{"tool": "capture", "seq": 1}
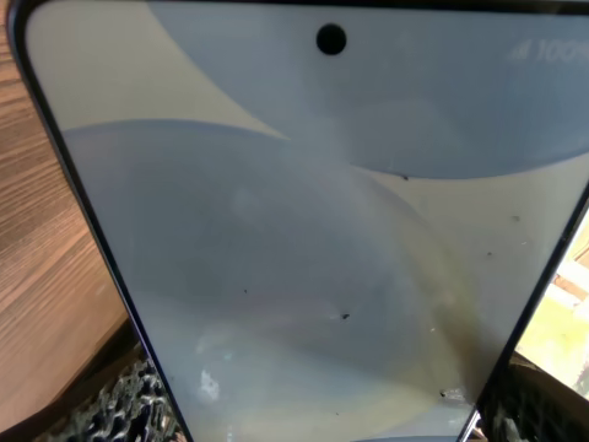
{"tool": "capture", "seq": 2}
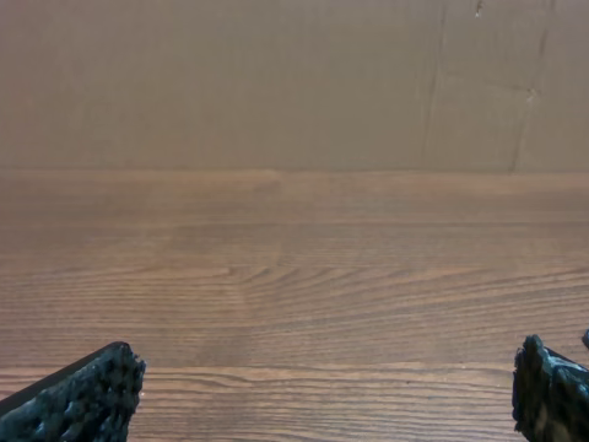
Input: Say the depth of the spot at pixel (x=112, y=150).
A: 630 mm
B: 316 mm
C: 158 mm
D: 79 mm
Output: A
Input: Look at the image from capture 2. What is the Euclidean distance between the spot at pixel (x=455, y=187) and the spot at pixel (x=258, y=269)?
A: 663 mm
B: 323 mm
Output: B
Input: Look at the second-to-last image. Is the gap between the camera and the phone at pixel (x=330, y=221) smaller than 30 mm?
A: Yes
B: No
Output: B
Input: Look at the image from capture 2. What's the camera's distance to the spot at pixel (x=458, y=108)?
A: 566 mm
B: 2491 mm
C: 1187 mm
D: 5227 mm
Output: A
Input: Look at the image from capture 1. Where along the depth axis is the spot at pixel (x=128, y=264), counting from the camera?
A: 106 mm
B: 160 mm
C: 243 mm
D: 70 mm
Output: D
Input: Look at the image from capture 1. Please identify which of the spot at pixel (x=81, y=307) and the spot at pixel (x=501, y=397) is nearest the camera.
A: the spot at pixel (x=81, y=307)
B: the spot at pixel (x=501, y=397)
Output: B
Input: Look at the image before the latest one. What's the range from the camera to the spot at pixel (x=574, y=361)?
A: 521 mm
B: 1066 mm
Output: B
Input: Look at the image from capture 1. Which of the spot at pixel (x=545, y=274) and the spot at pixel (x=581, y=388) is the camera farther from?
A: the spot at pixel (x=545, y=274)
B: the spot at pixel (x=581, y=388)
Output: B
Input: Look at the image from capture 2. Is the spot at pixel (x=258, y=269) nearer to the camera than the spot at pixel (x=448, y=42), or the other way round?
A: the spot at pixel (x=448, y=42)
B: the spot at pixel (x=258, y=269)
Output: B
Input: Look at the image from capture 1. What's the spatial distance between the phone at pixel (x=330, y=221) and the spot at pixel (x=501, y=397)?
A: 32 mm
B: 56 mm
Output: B
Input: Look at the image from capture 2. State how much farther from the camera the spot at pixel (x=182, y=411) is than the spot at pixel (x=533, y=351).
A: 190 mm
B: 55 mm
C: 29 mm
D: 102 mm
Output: A
